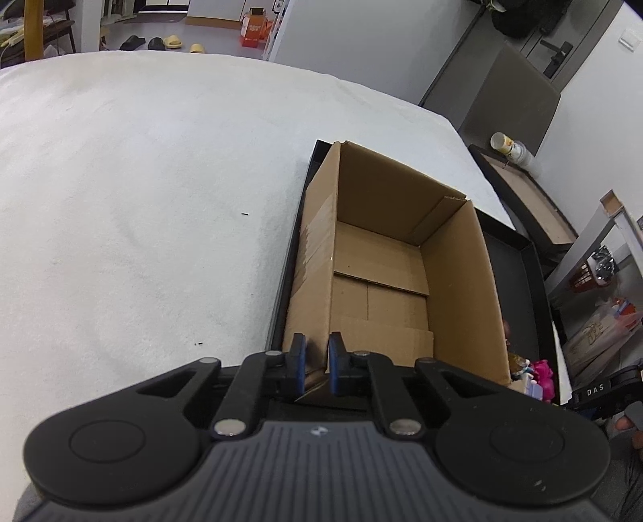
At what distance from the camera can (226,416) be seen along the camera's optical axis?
62 millimetres

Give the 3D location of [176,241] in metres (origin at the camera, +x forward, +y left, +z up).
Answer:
(0.256, 0.131, 0.026)

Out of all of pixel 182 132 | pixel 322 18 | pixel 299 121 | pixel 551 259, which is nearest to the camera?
pixel 182 132

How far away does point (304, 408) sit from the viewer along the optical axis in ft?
0.674

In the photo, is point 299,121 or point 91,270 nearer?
point 91,270

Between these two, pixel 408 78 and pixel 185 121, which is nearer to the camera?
pixel 185 121

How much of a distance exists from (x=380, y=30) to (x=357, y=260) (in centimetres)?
158.2

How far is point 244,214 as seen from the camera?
29.9 centimetres

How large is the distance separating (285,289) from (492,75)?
0.921 m

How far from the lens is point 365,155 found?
9.75 inches

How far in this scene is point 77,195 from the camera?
23.9cm

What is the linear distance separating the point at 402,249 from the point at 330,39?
151.8 cm

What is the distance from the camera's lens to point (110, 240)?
0.231 meters

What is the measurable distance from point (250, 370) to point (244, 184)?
0.276 m

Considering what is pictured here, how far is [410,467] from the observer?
1.82 inches

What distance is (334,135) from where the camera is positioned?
0.451 metres

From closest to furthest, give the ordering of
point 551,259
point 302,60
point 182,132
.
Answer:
point 182,132 < point 551,259 < point 302,60

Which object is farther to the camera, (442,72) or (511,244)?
(442,72)

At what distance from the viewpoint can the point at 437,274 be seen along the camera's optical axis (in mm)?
295

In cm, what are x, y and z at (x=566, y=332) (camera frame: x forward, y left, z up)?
(73.6, -83.9, -21.2)

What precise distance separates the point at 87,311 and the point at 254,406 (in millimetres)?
214

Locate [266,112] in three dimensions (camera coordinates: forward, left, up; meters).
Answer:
(0.427, 0.082, 0.251)

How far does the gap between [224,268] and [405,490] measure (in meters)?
0.244
